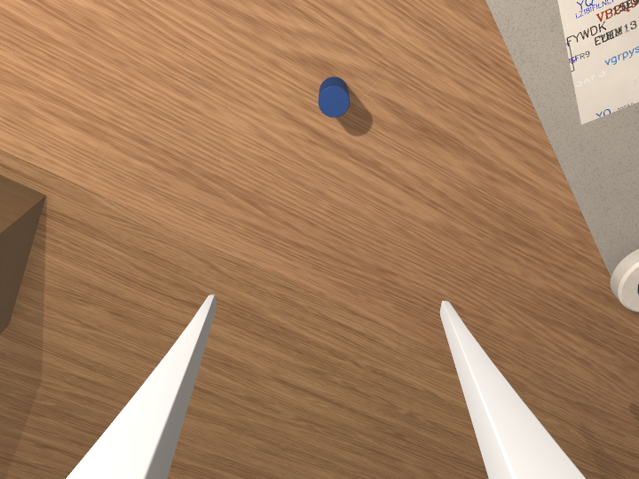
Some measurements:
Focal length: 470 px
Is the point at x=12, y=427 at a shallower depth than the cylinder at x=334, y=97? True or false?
False.
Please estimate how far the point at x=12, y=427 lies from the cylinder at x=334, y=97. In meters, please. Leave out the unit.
1.869
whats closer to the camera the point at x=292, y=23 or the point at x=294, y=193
point at x=292, y=23
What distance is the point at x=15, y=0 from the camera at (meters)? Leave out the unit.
0.425
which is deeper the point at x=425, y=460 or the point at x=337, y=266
point at x=425, y=460
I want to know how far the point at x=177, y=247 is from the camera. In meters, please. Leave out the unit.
1.279
